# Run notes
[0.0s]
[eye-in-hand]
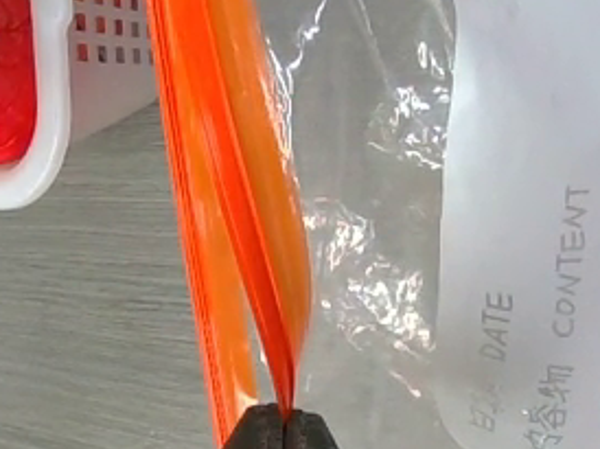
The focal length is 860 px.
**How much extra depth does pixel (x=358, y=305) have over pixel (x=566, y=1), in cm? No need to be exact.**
Roughly 5 cm.

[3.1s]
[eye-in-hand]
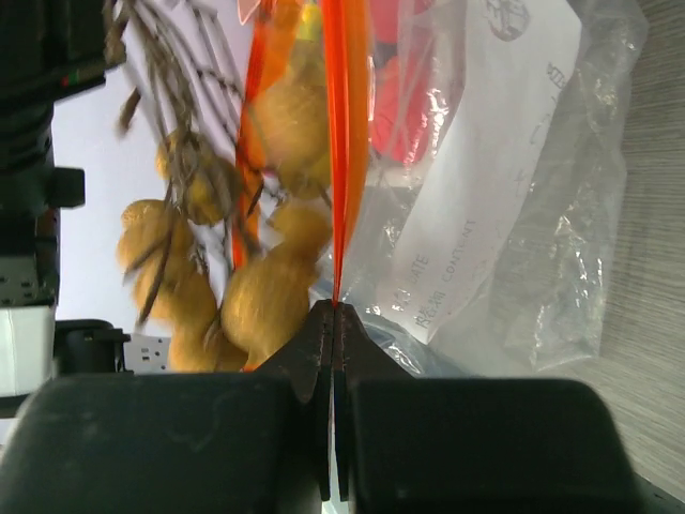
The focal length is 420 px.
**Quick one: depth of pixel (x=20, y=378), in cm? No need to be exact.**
Its depth is about 40 cm.

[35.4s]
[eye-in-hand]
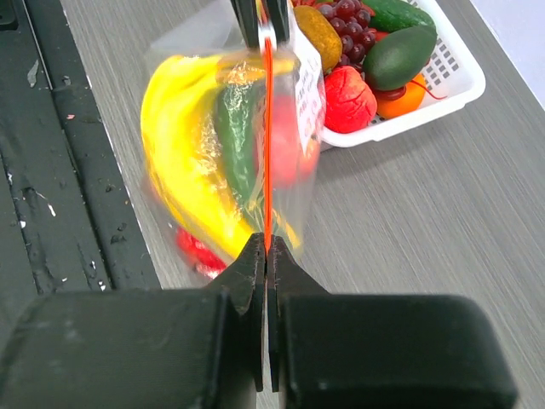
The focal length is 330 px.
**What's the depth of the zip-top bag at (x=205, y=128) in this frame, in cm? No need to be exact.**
About 20 cm.

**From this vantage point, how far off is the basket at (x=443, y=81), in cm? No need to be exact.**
Depth: 44 cm.

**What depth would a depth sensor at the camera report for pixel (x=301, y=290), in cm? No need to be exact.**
9 cm, roughly.

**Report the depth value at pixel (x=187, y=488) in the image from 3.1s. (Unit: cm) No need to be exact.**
That's 3 cm.

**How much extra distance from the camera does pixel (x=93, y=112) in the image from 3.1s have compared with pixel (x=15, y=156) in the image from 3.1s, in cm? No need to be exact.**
55 cm.

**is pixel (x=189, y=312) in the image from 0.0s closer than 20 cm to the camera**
no

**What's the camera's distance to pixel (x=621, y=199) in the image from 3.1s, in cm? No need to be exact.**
Roughly 26 cm from the viewpoint.

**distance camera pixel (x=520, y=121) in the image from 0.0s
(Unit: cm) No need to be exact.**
31 cm.

